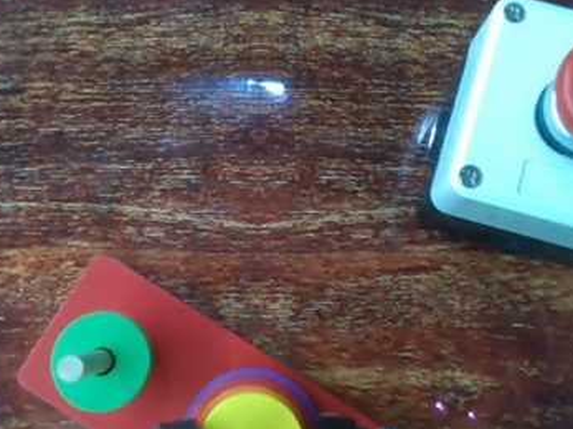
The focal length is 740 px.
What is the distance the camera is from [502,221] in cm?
25.1

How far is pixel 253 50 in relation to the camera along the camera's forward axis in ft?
1.026

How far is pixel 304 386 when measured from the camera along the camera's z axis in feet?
0.934

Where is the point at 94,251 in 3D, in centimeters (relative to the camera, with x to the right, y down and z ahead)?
(-7.7, 1.5, 29.9)

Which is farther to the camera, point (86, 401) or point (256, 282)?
point (256, 282)

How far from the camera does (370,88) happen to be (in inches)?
12.20

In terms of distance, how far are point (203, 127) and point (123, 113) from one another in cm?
3.4

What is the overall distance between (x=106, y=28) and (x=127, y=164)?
59 mm

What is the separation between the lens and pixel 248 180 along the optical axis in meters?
0.304

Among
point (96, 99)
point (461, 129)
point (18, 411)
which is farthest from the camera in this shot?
point (96, 99)

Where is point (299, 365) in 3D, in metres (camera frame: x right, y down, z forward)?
(0.005, 0.059, 0.291)

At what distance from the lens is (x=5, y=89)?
31.0 centimetres

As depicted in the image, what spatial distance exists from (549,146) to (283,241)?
110mm

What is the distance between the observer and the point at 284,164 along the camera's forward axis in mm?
305

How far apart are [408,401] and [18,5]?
229 mm

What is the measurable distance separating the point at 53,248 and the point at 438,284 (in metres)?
0.155

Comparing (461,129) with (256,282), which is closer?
(461,129)

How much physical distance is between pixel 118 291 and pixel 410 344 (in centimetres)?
11.6

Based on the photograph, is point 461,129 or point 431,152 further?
point 431,152

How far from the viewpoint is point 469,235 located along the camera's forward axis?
0.300 m

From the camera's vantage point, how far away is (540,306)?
11.64 inches

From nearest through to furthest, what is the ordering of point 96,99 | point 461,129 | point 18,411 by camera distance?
point 461,129 → point 18,411 → point 96,99

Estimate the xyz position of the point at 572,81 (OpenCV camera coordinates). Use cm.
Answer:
(8.0, -3.7, 21.1)
